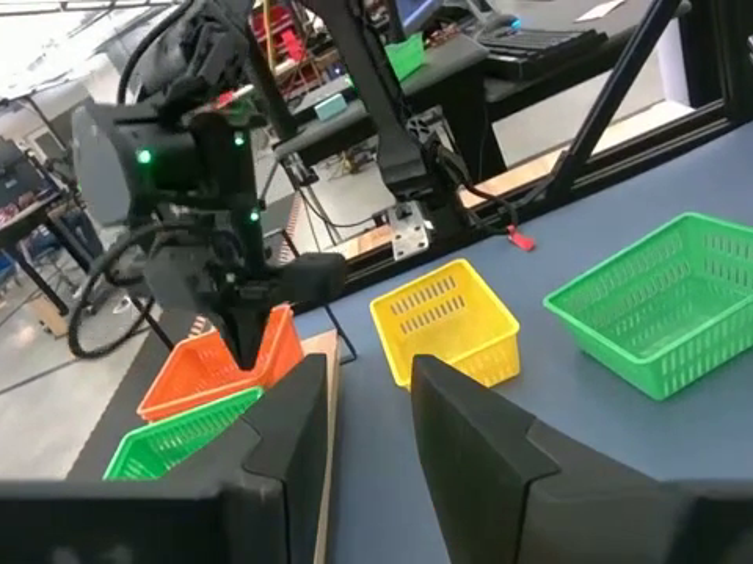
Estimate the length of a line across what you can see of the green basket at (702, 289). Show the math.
Physical span ~ 12.1 cm
Edge pixels: (656, 231), (732, 357)
Span in the image = sqrt((732 - 656)**2 + (357 - 231)**2) = 147 px
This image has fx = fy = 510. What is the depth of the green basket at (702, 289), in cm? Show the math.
Distance from the camera = focal length * physical span / span in the image = 510 * 12.1 / 147 = 42.0 cm
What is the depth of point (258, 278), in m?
0.40
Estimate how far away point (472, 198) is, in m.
0.74
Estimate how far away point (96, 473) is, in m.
2.13
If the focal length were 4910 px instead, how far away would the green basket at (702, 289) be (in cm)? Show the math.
Distance from the camera = focal length * physical span / span in the image = 4910 * 12.1 / 147 = 404.2 cm
